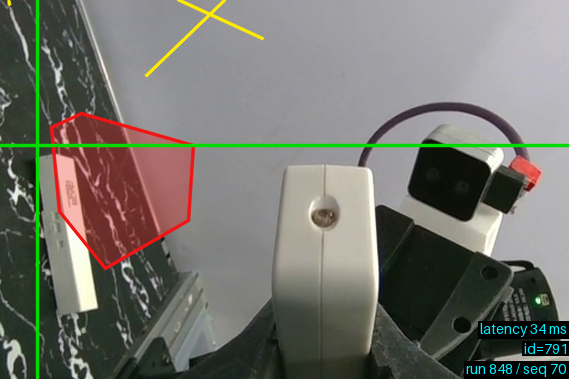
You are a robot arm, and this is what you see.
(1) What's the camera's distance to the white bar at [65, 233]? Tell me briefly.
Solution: About 0.448 metres from the camera.
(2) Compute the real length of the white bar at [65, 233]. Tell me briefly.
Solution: Best guess, 0.151 metres.
